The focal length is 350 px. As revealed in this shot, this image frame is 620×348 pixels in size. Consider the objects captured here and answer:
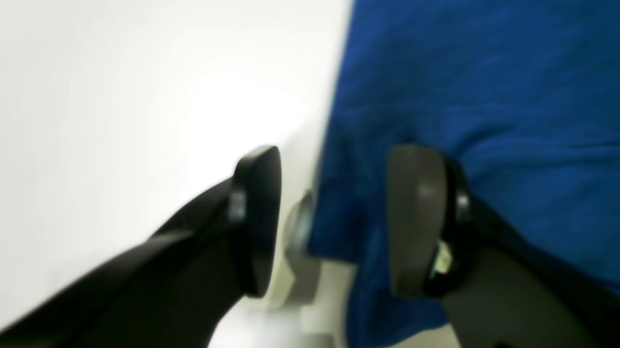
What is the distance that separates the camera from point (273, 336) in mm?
145

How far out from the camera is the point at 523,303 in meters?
0.060

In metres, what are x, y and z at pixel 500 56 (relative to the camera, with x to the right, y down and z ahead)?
(0.085, -0.053, 0.152)

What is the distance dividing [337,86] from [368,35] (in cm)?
2.6

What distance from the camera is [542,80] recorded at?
150 mm

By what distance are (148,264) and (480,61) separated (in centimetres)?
15.1

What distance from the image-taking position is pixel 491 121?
14.9 centimetres

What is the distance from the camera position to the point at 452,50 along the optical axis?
153 millimetres

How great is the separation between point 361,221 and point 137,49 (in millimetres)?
116

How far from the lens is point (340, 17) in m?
0.154

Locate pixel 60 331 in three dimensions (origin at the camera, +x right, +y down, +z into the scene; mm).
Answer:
(-34, 21, 50)

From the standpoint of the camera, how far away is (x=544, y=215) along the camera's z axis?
0.145 m

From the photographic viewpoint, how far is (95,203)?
0.150 m

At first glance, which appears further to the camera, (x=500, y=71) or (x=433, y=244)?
(x=500, y=71)

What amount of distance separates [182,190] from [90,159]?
0.124 feet

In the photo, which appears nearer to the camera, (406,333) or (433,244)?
(433,244)

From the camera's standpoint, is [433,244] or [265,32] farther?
[265,32]

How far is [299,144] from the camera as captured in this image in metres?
0.150

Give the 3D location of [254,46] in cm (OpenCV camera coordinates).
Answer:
(-2.2, -5.3, 15.4)

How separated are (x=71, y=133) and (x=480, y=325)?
0.533ft

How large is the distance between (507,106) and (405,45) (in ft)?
0.172
